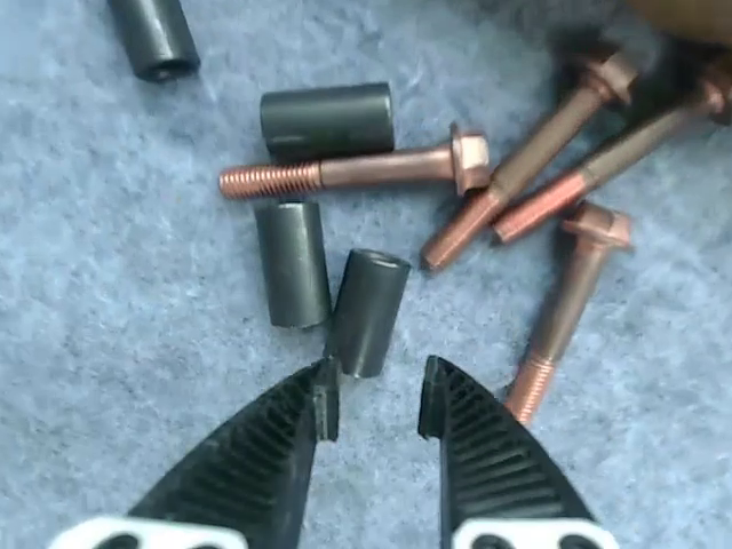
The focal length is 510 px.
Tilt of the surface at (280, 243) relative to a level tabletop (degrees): 16 degrees
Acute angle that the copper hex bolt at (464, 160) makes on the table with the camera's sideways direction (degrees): 1 degree
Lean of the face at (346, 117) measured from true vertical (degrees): 81 degrees
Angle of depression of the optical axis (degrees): 80 degrees
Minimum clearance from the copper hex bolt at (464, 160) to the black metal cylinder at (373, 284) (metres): 0.016 meters
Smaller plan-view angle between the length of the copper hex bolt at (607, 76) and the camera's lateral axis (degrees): 45 degrees
